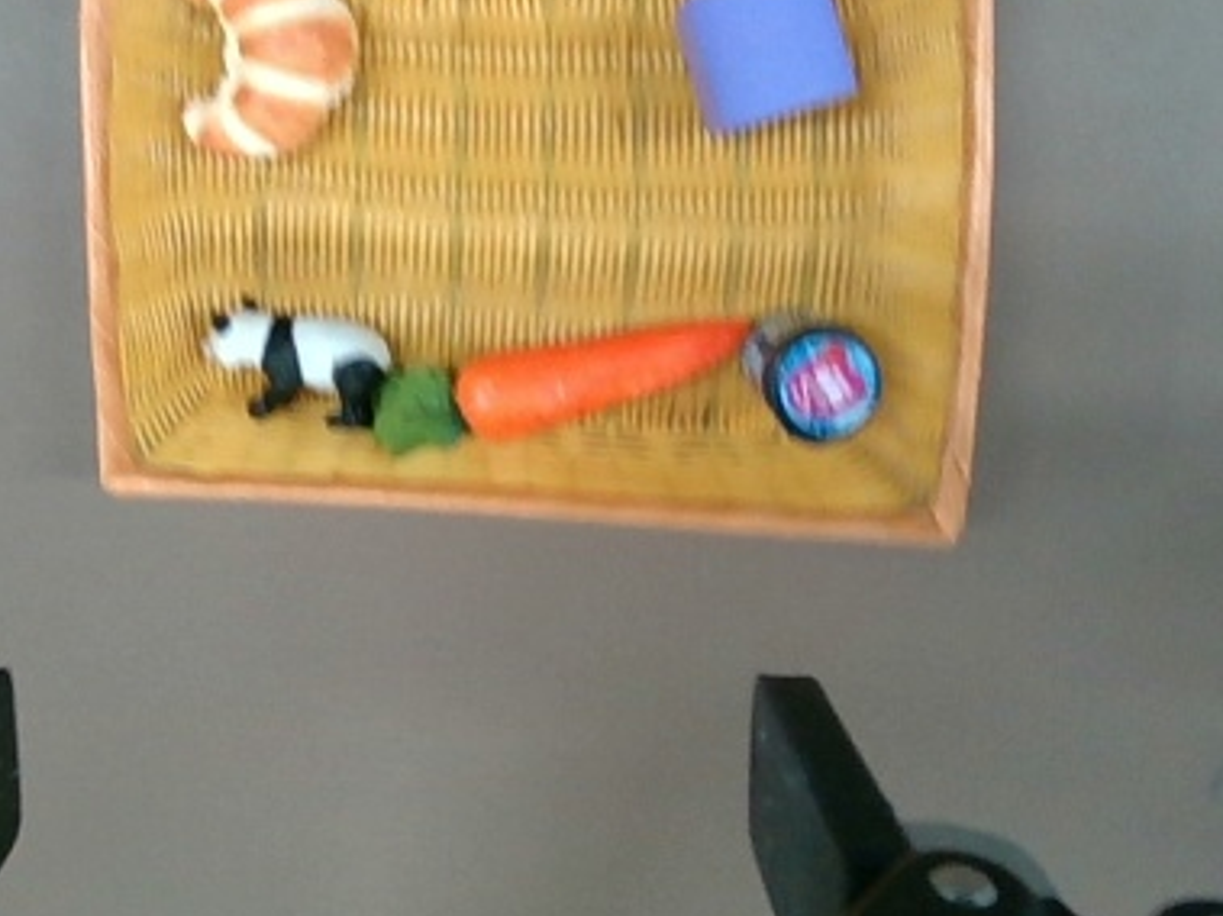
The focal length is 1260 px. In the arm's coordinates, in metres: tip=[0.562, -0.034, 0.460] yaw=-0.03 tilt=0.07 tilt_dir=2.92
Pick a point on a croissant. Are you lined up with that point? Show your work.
Croissant: pixel (292, 30)
Where the gripper would land: (509, 337)
Gap right in the image ≈ -0.091 m
Gap up in the image ≈ 0.144 m
Image right, in the arm's axes = (cos(yaw), sin(yaw)) = (cos(-0.03), sin(-0.03)) = (1.000, -0.030)
Image up, in the arm's axes = (-sin(yaw), cos(yaw)) = (0.030, 1.000)
Move = gap right × image right + gap up × image up = -0.091 × (1.000, -0.030) + 0.144 × (0.030, 1.000) = (-0.087, 0.147) m
New position = tip + move = (0.562, -0.034) + (-0.087, 0.147) = (0.475, 0.113) m
Length of the move = √((-0.087)² + 0.147²) = 0.171 m
Lined up (within 0.02 m)? 0.171 ≥ 0.02, so no
